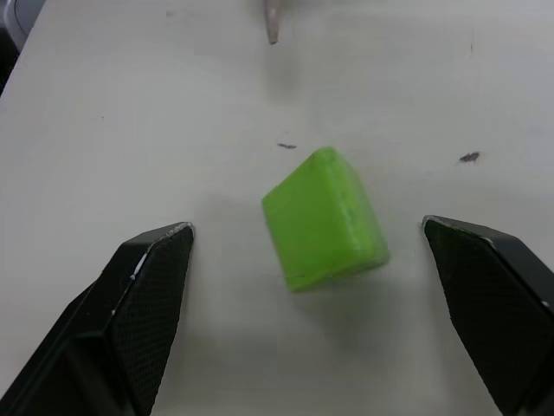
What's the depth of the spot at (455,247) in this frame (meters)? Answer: 0.082 meters.
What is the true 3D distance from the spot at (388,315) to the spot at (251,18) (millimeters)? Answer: 119 millimeters.
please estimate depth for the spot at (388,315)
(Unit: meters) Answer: 0.091 meters.
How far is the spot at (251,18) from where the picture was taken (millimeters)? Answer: 134 millimeters.
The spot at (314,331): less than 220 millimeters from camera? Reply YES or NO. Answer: YES.
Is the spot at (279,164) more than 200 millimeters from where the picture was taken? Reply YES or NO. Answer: NO.
